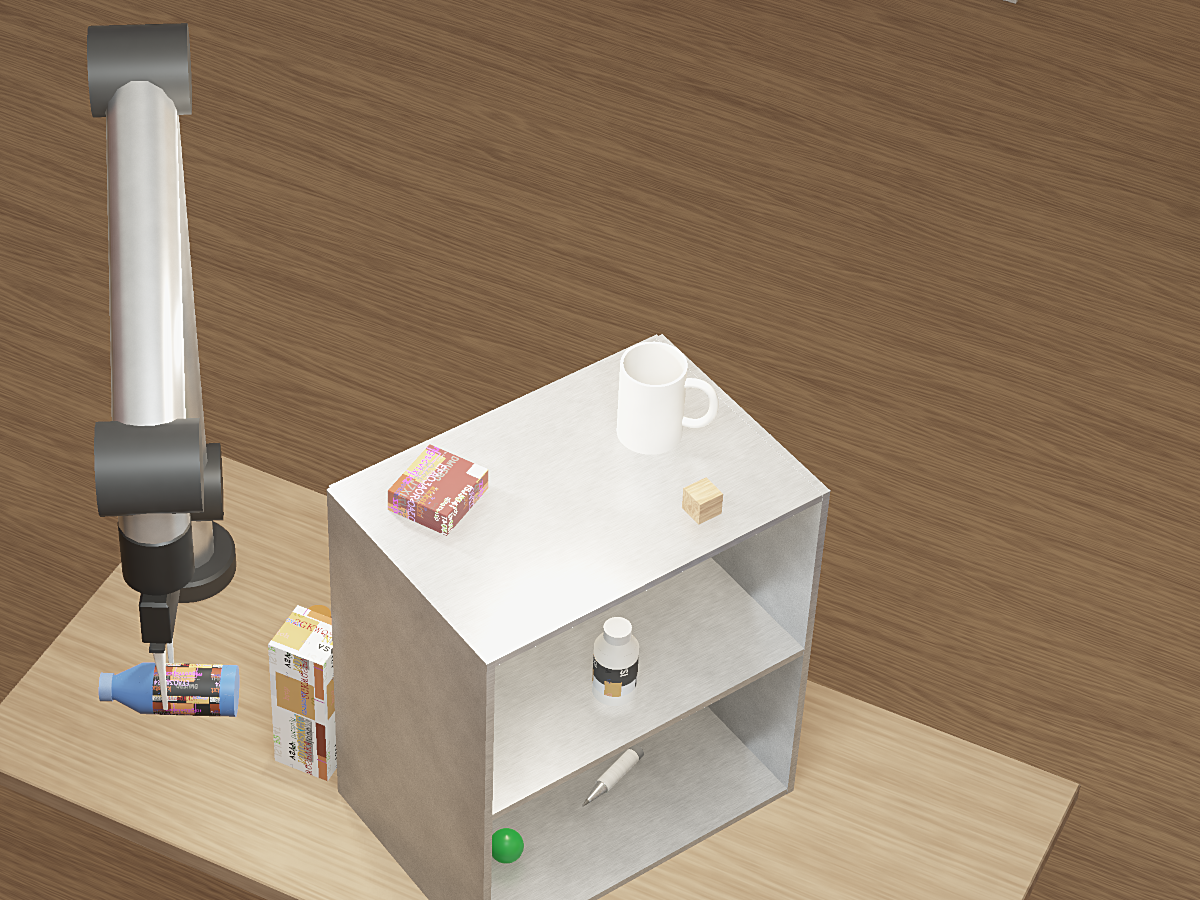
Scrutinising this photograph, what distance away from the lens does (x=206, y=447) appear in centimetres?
368.2

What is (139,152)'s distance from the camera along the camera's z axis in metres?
3.101

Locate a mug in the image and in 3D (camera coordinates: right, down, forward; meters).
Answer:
[656,398], at (0.059, -0.054, 3.214)

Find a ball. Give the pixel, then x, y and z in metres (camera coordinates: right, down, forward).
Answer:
(507, 845), at (-0.103, 0.442, 3.451)

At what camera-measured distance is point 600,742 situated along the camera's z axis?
3.296m

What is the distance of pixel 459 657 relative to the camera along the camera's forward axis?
3.099 meters

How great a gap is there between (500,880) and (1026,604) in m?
1.512

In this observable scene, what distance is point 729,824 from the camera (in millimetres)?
3538

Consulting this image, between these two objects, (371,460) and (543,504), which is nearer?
(543,504)

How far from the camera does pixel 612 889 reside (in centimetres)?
346.5

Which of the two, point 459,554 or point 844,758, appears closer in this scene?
point 459,554

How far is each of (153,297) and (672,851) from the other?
3.012ft

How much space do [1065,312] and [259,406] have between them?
1.371 metres

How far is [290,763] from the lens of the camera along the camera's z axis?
3575 millimetres

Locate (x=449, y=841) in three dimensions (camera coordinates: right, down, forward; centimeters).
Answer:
(-16.2, 42.2, 332.4)

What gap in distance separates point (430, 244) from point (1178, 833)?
1.686 m

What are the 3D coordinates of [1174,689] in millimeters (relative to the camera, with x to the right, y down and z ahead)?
(861, 359, 4624)

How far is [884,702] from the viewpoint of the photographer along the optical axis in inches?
180.51
